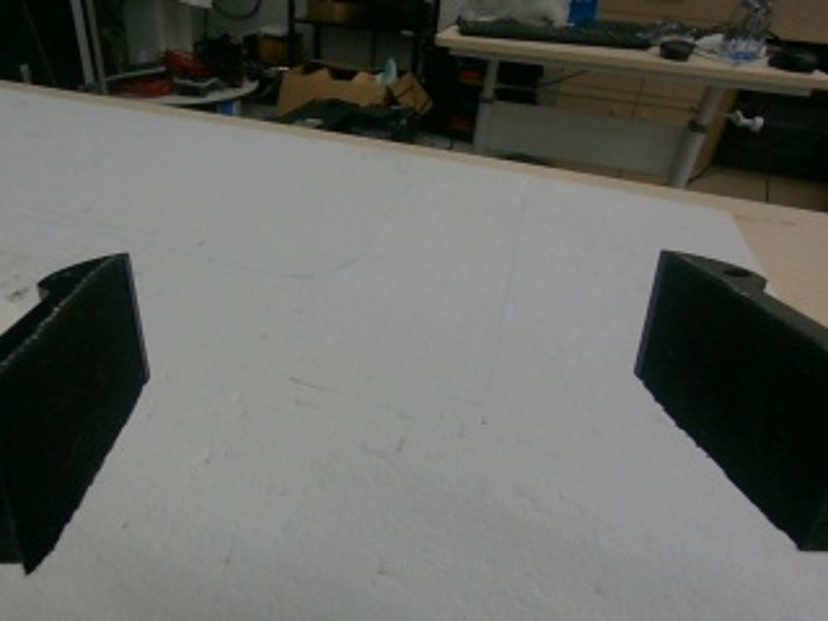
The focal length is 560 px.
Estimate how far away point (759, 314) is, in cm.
7.4
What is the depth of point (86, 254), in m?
0.262
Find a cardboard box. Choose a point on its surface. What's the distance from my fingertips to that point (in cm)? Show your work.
Where the fingertips would meet: at (390, 342), depth ≈ 11.2 cm
Cardboard box: at (314, 81), depth ≈ 241.3 cm
Forward = object depth − fingertip depth = 241.3 − 11.2 = 230.1 cm
Right of the fingertips ≈ -14.5 cm
Down from the fingertips ≈ -98.7 cm
Straight-line distance = √(forward² + right² + down²) = √(230.1² + (-14.5)² + (-98.7)²) = 250.8 cm
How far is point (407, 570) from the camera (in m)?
0.139
